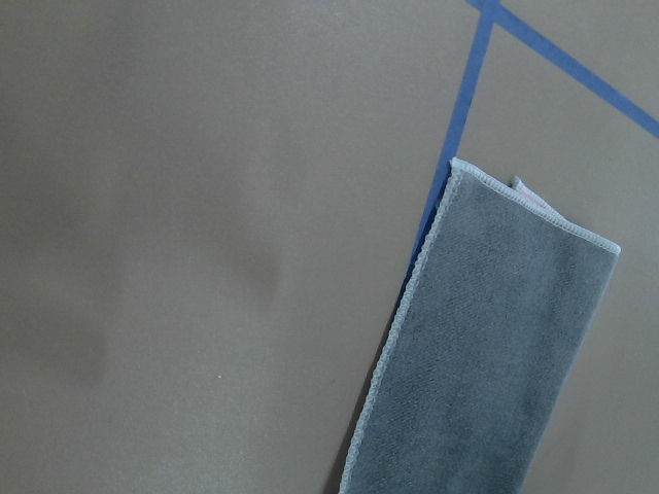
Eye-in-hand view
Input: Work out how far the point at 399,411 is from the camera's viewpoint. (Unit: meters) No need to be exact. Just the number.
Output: 0.25
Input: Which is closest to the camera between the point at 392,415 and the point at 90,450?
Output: point at 90,450
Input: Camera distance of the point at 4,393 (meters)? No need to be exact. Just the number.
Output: 0.17
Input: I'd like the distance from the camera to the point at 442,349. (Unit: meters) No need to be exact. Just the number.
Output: 0.26
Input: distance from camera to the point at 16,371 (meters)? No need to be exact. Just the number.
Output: 0.17
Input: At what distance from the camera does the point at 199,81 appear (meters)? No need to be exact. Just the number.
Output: 0.19
